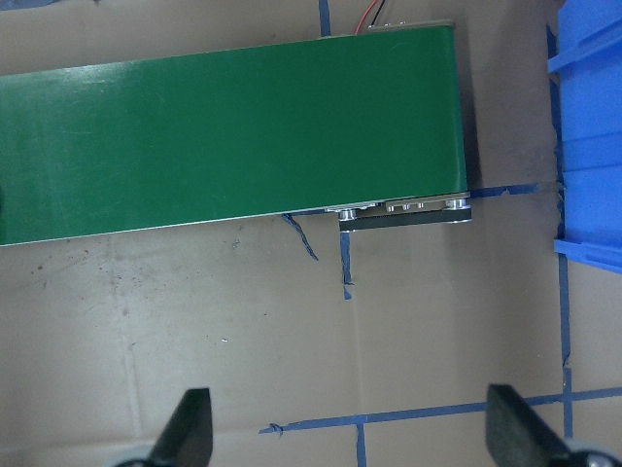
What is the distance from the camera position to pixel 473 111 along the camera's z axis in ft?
1.574

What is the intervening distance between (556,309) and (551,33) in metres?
0.297

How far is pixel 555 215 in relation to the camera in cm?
49.2

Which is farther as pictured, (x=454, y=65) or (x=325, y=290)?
(x=325, y=290)

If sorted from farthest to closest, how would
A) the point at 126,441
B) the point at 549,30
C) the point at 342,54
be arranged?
the point at 126,441, the point at 549,30, the point at 342,54

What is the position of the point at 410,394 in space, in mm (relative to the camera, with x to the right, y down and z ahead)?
(109, 181, 507)

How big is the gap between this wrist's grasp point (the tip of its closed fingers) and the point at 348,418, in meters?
0.380

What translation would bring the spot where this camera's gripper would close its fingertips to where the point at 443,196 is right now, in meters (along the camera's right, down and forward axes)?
(0.108, -0.092, 0.253)

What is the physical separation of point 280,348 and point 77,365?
225 millimetres

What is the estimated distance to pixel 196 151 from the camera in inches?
16.13

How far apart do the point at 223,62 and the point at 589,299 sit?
1.506 feet

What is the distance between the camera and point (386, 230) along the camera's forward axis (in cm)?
49.0

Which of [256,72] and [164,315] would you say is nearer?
[256,72]

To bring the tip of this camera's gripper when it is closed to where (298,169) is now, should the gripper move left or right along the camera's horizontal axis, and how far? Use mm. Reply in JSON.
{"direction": "left", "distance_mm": 25}

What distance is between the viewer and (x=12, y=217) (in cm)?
41.0

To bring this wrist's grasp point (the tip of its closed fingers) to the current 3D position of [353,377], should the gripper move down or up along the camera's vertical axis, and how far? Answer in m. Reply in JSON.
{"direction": "down", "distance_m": 0.102}

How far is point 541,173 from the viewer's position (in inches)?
19.18

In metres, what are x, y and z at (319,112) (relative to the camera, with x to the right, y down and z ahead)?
(0.006, -0.110, 0.409)

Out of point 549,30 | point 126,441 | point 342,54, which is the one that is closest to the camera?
point 342,54

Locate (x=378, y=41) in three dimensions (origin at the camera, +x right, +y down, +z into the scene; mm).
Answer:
(58, -171, 403)

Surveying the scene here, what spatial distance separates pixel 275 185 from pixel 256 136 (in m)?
0.047

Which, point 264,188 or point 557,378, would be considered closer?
point 264,188

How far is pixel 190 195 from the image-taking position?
0.411 meters

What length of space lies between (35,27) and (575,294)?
644mm

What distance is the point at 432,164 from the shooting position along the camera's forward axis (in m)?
0.413

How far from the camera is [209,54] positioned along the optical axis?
402 millimetres

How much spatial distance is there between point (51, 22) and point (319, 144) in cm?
31.3
